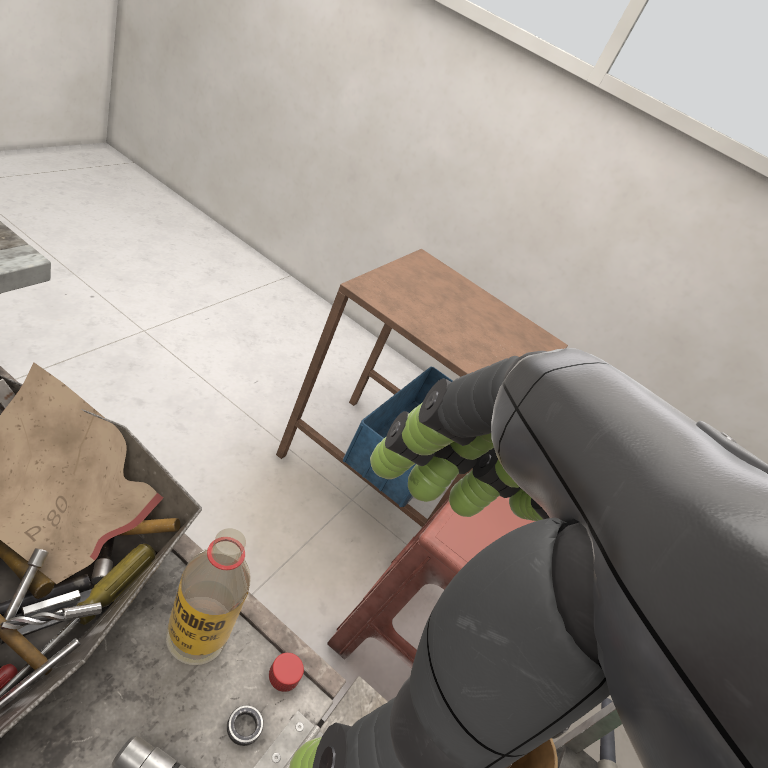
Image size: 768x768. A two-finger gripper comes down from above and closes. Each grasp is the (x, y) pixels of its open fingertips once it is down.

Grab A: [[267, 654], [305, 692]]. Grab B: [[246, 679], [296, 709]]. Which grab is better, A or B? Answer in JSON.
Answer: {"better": "A", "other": "slips"}

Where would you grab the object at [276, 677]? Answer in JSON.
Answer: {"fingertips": [[262, 659], [307, 689]]}

